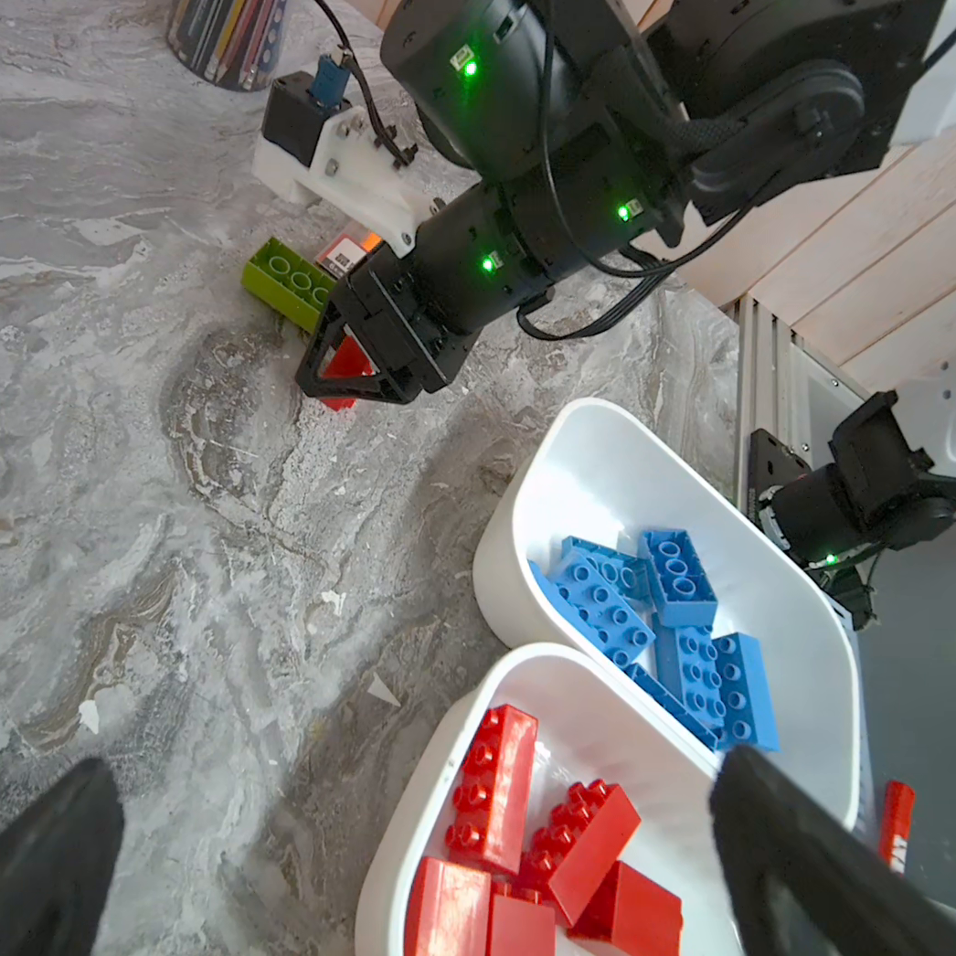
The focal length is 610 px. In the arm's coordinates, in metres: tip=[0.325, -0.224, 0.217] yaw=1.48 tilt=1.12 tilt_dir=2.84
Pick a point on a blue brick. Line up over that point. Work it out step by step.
Blue brick: at (685, 601)
Going straight down, the gripper lands at: (205, 857)
Error right in the image: about 0.266 m
Error up in the image: about 0.127 m
Image right, in the arm's axes = (cos(yaw), sin(yaw)) = (cos(1.48), sin(1.48)) = (0.091, 0.996)
Image up, in the arm's axes = (-sin(yaw), cos(yaw)) = (-0.996, 0.091)
Move = error right * image right + error up * image up = 0.266 * (0.091, 0.996) + 0.127 * (-0.996, 0.091) = (-0.102, 0.276) m
New position = tip + move = (0.325, -0.224) + (-0.102, 0.276) = (0.223, 0.052) m
Length of the move = sqrt((-0.102)^2 + 0.276^2) = 0.294 m
Lined up before the move (within 0.02 m)? 0.294 >= 0.02, so no
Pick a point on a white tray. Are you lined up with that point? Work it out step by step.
White tray: at (600, 487)
Going straight down, the gripper lands at: (205, 857)
Error right in the image: about 0.233 m
Error up in the image: about 0.208 m
Image right, in the arm's axes = (cos(yaw), sin(yaw)) = (cos(1.48), sin(1.48)) = (0.091, 0.996)
Image up, in the arm's axes = (-sin(yaw), cos(yaw)) = (-0.996, 0.091)
Move = error right * image right + error up * image up = 0.233 * (0.091, 0.996) + 0.208 * (-0.996, 0.091) = (-0.186, 0.251) m
New position = tip + move = (0.325, -0.224) + (-0.186, 0.251) = (0.139, 0.027) m
Length of the move = sqrt((-0.186)^2 + 0.251^2) = 0.312 m
Lined up (within 0.02 m)? 0.312 >= 0.02, so no
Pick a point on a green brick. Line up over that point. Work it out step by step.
Green brick: at (282, 277)
Going straight down, the gripper lands at: (205, 857)
Error right in the image: about -0.008 m (measured parallel to the ground, though from here the point appears right of the landing spot)
Error up in the image: about 0.287 m
Image right, in the arm's axes = (cos(yaw), sin(yaw)) = (cos(1.48), sin(1.48)) = (0.091, 0.996)
Image up, in the arm's axes = (-sin(yaw), cos(yaw)) = (-0.996, 0.091)
Move = error right * image right + error up * image up = -0.008 * (0.091, 0.996) + 0.287 * (-0.996, 0.091) = (-0.287, 0.018) m
New position = tip + move = (0.325, -0.224) + (-0.287, 0.018) = (0.038, -0.206) m
Length of the move = sqrt((-0.287)^2 + 0.018^2) = 0.288 m
Lined up before the move (within 0.02 m)? 0.288 >= 0.02, so no
